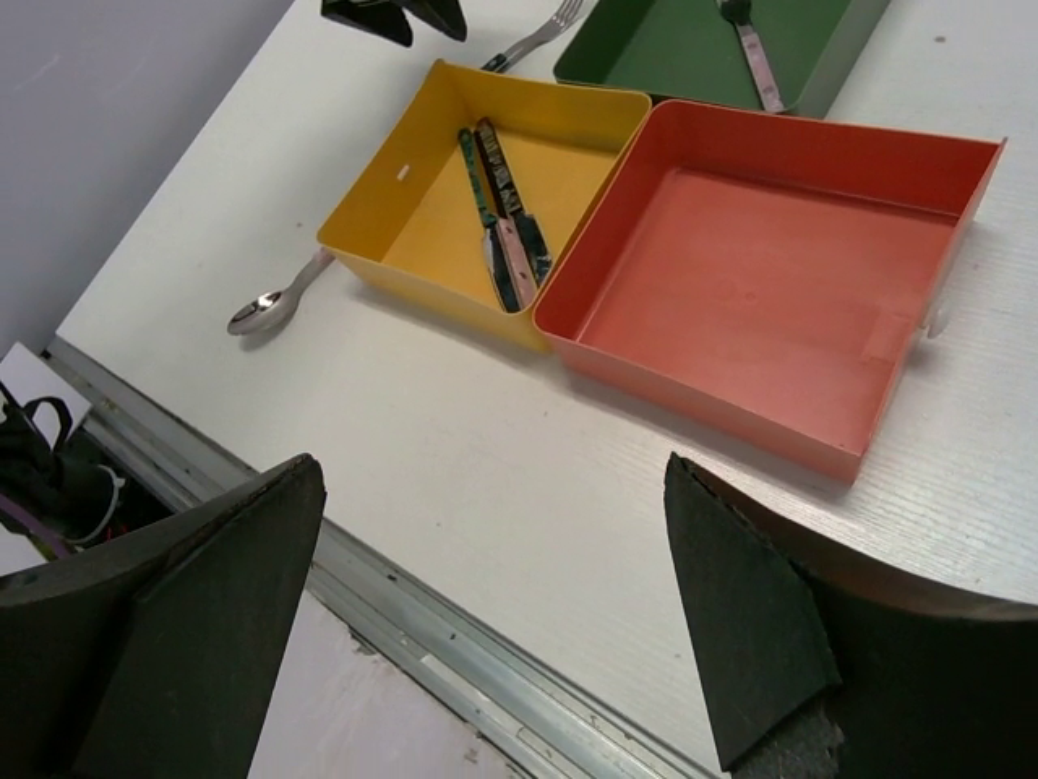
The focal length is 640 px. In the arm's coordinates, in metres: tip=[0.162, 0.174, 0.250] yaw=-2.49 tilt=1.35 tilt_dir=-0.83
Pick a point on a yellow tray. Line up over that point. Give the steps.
Yellow tray: pixel (406, 231)
Where the gripper would land: (670, 606)
Gap right in the picture ≈ -0.193 m
Gap up in the picture ≈ 0.312 m
Picture right, in the arm's axes = (cos(yaw), sin(yaw)) = (cos(-2.49), sin(-2.49)) = (-0.795, -0.606)
Picture up, in the arm's axes = (-sin(yaw), cos(yaw)) = (0.606, -0.795)
Move = gap right * picture right + gap up * picture up = -0.193 * (-0.795, -0.606) + 0.312 * (0.606, -0.795) = (0.343, -0.131) m
Target = tip + move = (0.162, 0.174) + (0.343, -0.131) = (0.505, 0.043) m
Length of the move = sqrt(0.343^2 + (-0.131)^2) = 0.367 m
Lined up before the move (within 0.02 m)? 0.367 >= 0.02, so no
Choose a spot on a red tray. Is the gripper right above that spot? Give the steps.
Red tray: pixel (751, 275)
Where the gripper would land: (670, 606)
Gap right in the picture ≈ 0.071 m
Gap up in the picture ≈ 0.201 m
Picture right, in the arm's axes = (cos(yaw), sin(yaw)) = (cos(-2.49), sin(-2.49)) = (-0.795, -0.606)
Picture up, in the arm's axes = (-sin(yaw), cos(yaw)) = (0.606, -0.795)
Move = gap right * picture right + gap up * picture up = 0.071 * (-0.795, -0.606) + 0.201 * (0.606, -0.795) = (0.065, -0.203) m
Target = tip + move = (0.162, 0.174) + (0.065, -0.203) = (0.227, -0.029) m
Length of the move = sqrt(0.065^2 + (-0.203)^2) = 0.213 m
Lined up (within 0.02 m)? 0.213 >= 0.02, so no
